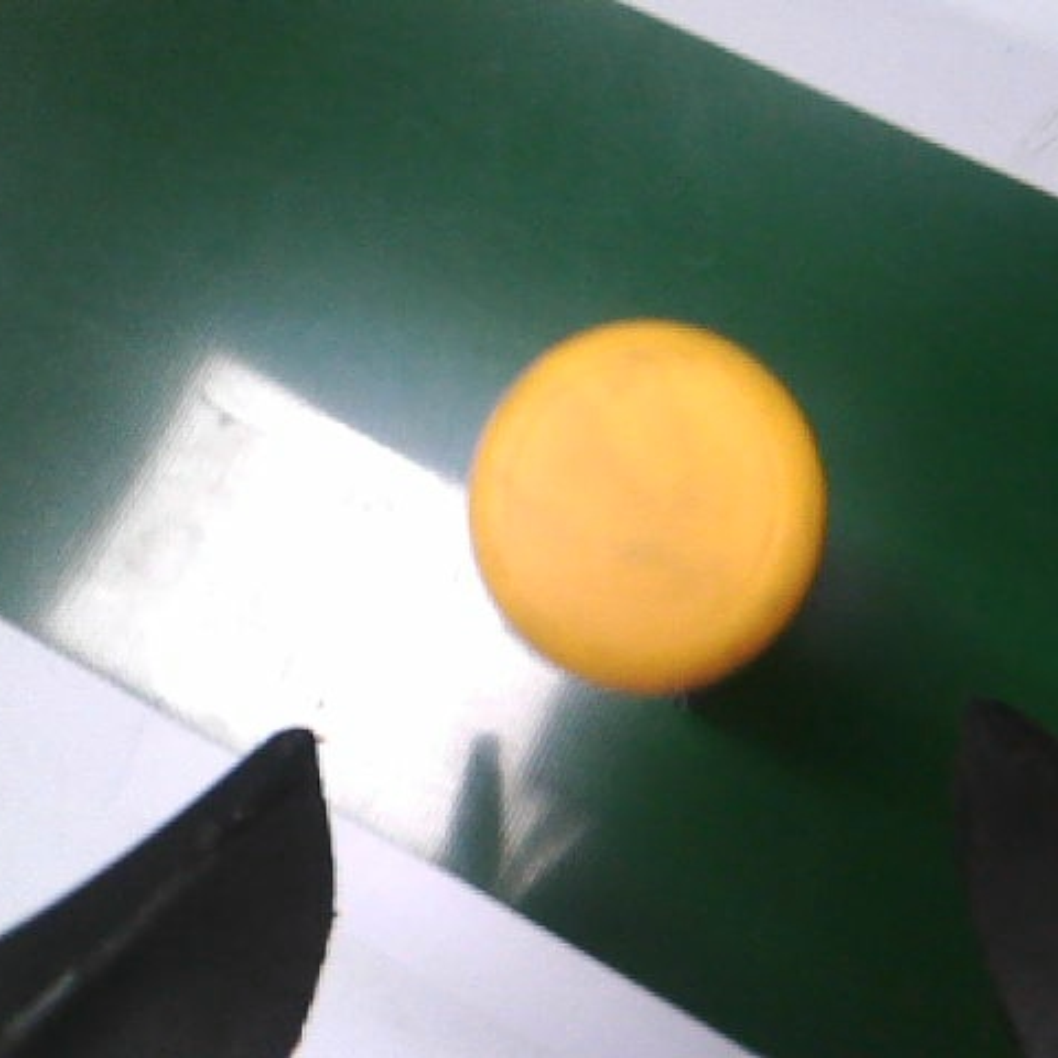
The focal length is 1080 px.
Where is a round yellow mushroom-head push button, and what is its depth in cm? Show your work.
Position in the image: (649, 497)
Edge pixels: (521, 379), (776, 634)
Size in the image = √((776 − 521)² + (634 − 379)²) = 361 px
Physical size ≈ 3.5 cm
Depth = focal length × physical size / size in the image = 1080 × 3.5 / 361 = 10.5 cm
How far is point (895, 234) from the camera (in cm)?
19.0
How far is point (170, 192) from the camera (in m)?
0.198
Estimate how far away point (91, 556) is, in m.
0.189
